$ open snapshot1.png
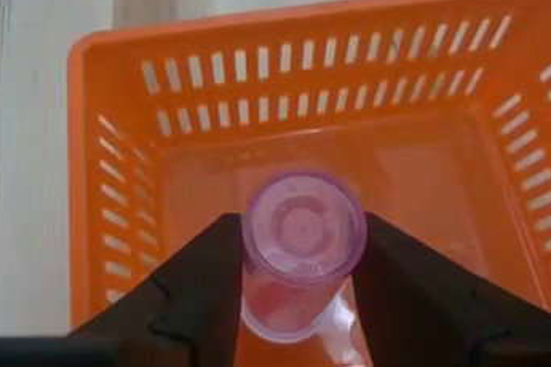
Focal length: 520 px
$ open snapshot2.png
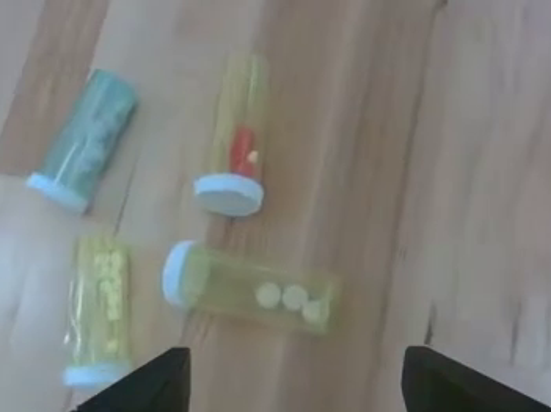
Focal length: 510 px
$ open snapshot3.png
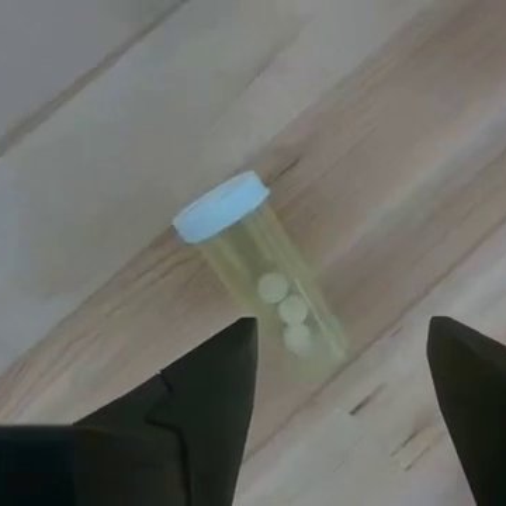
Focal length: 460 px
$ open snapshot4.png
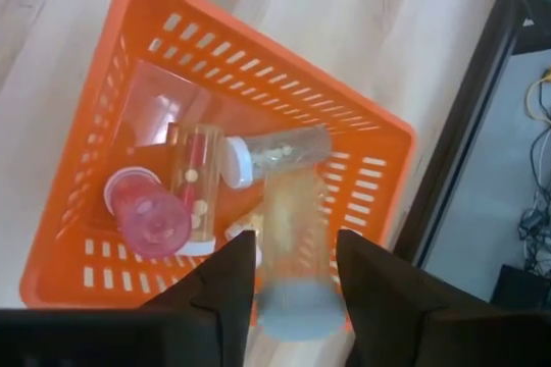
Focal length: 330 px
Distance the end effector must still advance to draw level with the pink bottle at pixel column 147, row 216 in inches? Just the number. 0.4
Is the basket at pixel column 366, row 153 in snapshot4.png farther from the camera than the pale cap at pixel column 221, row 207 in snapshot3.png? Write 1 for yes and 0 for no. 1
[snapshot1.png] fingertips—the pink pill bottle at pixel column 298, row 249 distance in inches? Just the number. 0.6
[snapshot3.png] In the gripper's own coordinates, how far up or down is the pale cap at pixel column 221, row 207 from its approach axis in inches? 1.0 up
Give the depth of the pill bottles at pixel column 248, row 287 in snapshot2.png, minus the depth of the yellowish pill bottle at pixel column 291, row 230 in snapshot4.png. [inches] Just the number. 3.4
